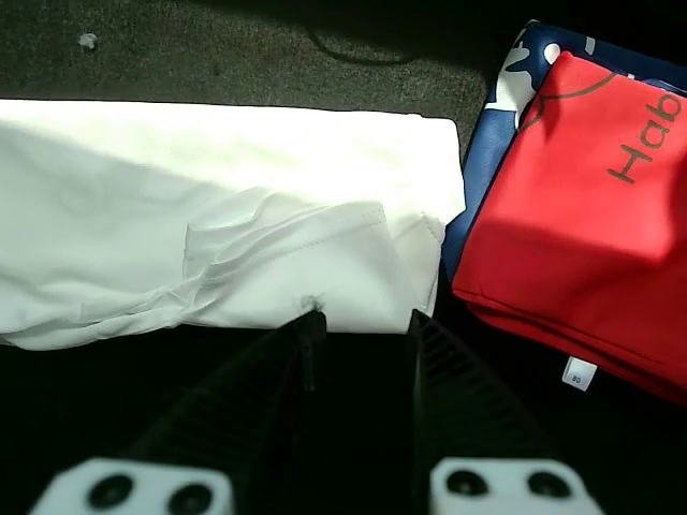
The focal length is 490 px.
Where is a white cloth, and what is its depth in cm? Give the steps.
Location: (151, 217)
Edge pixels: (232, 106), (232, 326)
Size in the image = 326 − 106 = 220 px
True size ≈ 12.1 cm
Distance from the camera = focal length × true size / size in the image = 490 × 12.1 / 220 = 26.9 cm
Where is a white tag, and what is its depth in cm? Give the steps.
Location: (578, 374)
Edge pixels: (565, 368), (591, 379)
Size in the image = √((591 − 565)² + (379 − 368)²) = 28 px
True size ≈ 1.7 cm
Distance from the camera = focal length × true size / size in the image = 490 × 1.7 / 28 = 29.8 cm
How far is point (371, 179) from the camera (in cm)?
26.5
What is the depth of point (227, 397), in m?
0.099
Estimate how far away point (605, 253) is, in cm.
24.5
